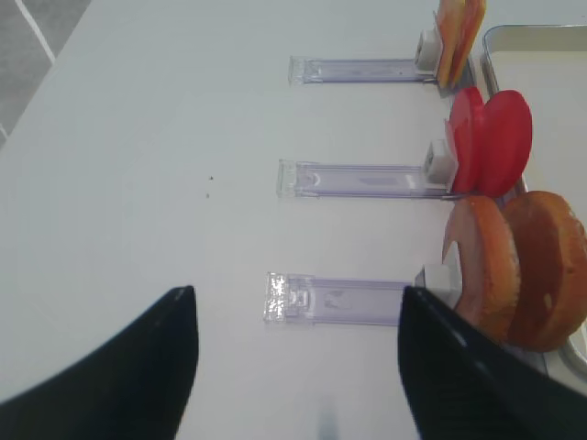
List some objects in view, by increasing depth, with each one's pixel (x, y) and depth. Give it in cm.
1. brown round slice: [488, 255]; 24.3 cm
2. brown round slice: [550, 242]; 25.5 cm
3. red oval slice: [506, 148]; 32.5 cm
4. clear plastic rail: [290, 298]; 33.8 cm
5. red oval slice: [465, 126]; 34.2 cm
6. clear plastic rail: [295, 179]; 40.5 cm
7. white tray: [548, 64]; 47.8 cm
8. clear plastic rail: [303, 70]; 49.6 cm

